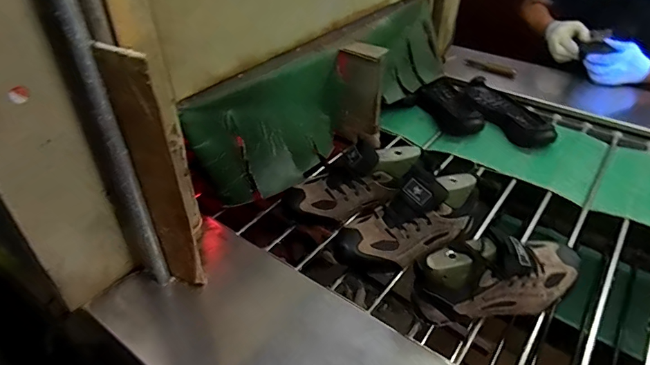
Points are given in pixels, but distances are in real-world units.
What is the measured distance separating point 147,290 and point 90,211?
0.145 metres

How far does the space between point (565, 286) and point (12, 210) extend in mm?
744

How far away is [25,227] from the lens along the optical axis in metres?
0.519

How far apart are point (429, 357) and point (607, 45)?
1066 millimetres

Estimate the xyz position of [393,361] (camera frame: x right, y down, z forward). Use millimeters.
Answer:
(88, 229, 540)

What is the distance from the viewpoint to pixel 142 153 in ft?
1.664

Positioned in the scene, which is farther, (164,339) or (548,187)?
(548,187)

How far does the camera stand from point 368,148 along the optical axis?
74.0 centimetres

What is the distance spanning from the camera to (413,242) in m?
0.690

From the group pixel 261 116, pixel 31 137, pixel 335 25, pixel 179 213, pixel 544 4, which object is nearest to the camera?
pixel 31 137

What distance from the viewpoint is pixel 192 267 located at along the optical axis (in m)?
0.615

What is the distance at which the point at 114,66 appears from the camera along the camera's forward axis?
1.443 feet

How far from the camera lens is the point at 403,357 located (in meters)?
0.545

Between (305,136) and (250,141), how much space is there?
12.5 cm

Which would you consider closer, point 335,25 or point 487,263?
point 487,263

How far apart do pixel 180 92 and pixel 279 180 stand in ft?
0.830

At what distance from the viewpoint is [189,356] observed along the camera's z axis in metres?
0.617

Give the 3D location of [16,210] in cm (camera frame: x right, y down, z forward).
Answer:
(-37.2, 3.4, 51.2)

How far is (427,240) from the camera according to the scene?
2.302 feet

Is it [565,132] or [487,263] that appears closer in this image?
[487,263]

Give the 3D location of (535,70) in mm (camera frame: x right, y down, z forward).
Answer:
(635, -337, 1279)

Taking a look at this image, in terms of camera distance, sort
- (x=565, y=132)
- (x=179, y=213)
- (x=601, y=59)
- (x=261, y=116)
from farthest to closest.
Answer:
(x=601, y=59)
(x=565, y=132)
(x=261, y=116)
(x=179, y=213)

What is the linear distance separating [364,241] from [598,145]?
2.261 ft
